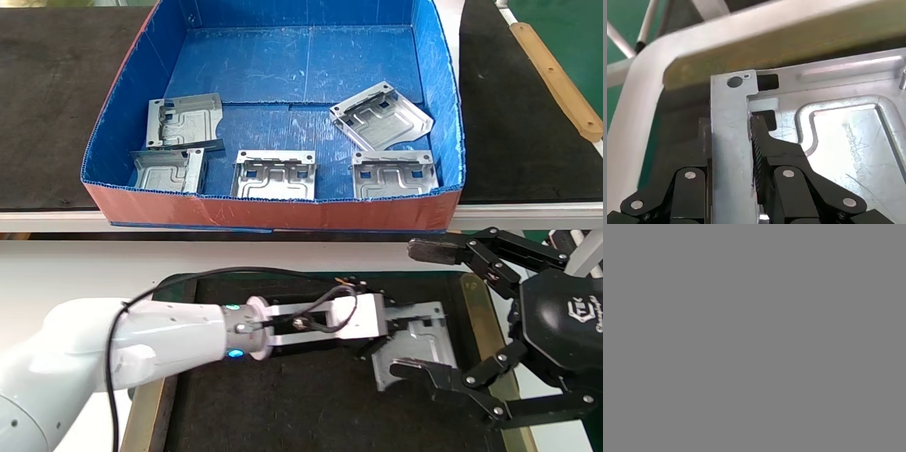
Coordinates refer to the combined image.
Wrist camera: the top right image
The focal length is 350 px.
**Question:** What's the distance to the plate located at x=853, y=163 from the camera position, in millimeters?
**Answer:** 189 millimeters

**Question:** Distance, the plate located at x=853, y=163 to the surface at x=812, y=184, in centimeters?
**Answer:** 8 centimeters

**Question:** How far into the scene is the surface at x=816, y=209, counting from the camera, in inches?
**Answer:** 4 inches

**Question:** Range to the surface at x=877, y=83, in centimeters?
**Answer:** 22 centimeters

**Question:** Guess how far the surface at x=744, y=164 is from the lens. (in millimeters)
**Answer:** 151 millimeters

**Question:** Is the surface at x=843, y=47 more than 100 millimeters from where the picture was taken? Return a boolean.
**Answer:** True

